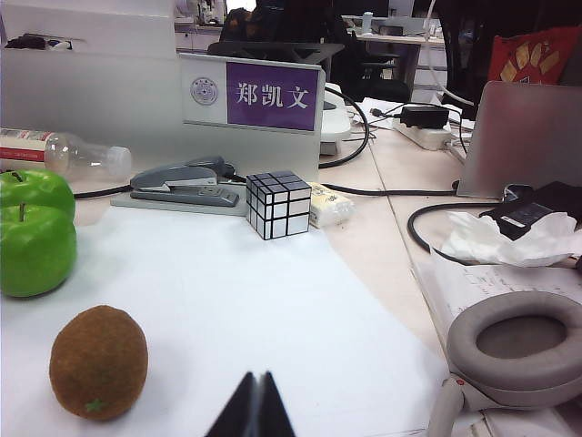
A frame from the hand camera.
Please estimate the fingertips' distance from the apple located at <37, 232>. Roughly 31.5 centimeters.
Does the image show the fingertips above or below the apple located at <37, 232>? Below.
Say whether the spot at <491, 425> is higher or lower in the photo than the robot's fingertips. Lower.
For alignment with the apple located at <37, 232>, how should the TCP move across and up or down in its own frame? 20.5 centimeters left; 10.5 centimeters down.
